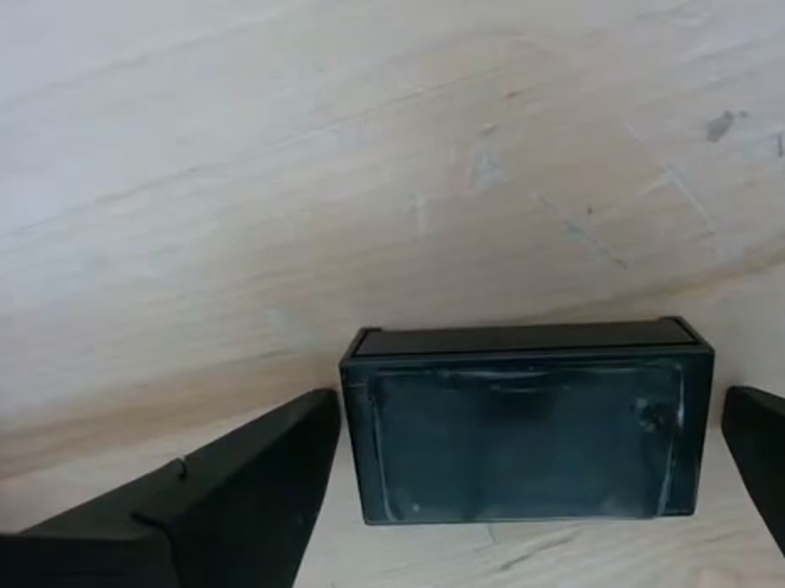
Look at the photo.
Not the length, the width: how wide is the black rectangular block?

Around 1.4 in

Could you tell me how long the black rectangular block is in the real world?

Around 2.4 in

